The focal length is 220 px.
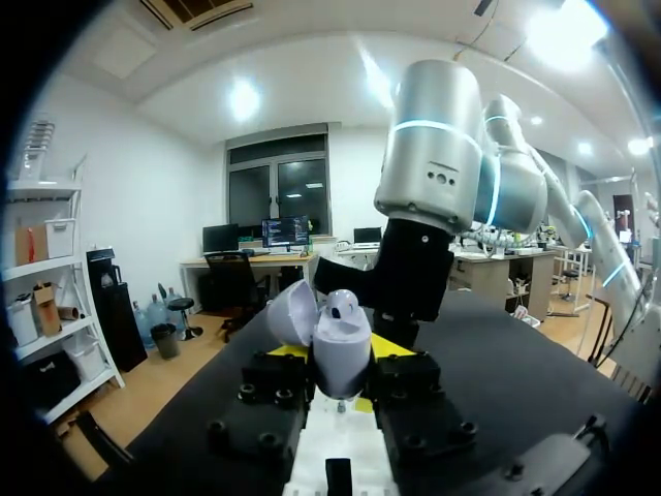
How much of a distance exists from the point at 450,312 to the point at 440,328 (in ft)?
0.328

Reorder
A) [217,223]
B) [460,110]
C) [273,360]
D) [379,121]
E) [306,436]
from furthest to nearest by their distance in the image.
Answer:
[217,223]
[379,121]
[306,436]
[460,110]
[273,360]

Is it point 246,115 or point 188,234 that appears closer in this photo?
point 246,115

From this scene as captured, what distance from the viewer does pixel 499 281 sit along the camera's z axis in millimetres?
1267

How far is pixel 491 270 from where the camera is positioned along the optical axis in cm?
127.0

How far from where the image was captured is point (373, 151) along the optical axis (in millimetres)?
2725

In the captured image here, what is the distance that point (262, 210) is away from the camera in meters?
3.006

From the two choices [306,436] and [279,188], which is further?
[279,188]

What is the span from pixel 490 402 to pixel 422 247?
23.6 centimetres

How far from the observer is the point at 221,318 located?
89.75 inches

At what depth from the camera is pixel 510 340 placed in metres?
0.305

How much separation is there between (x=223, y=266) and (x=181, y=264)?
977 mm

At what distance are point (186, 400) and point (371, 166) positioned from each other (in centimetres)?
295.8

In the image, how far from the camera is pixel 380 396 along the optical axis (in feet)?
0.215

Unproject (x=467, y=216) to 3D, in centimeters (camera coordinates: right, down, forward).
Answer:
(10.2, -2.9, 15.2)

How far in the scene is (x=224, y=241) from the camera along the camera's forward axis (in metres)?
2.481

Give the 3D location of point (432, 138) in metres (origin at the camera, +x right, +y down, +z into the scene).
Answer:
(0.074, -0.092, 0.147)

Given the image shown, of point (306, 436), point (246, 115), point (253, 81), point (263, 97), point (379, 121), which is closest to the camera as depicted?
point (306, 436)

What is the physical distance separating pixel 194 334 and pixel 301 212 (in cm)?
209.4

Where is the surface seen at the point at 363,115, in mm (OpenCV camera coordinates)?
(299, -1811, 2447)

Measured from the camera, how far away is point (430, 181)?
5.86 inches

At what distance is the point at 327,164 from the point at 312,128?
60.9cm

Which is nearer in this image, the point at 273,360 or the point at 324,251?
the point at 273,360
